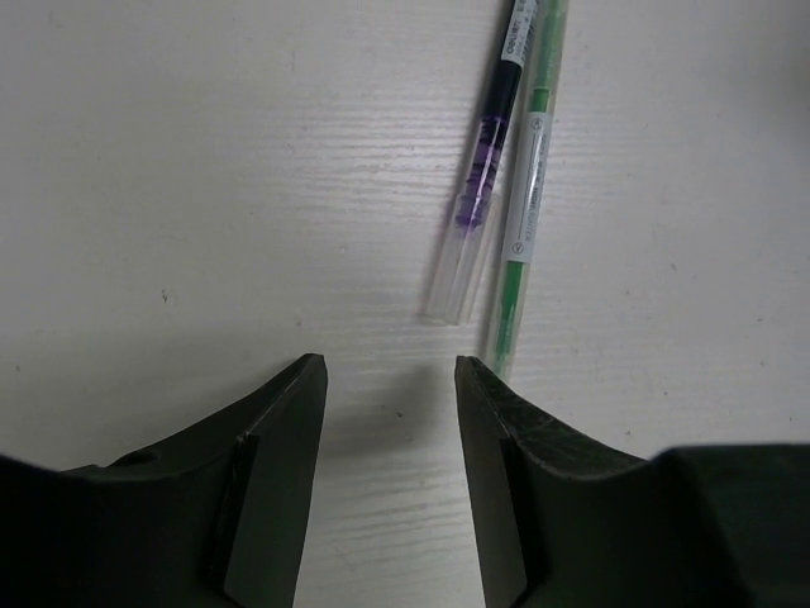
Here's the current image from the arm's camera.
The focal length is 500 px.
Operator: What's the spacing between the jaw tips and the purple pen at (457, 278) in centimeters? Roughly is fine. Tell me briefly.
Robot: 4 cm.
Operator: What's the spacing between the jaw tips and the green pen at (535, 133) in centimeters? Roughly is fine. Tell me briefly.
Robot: 9 cm.
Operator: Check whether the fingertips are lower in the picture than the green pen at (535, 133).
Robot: Yes.
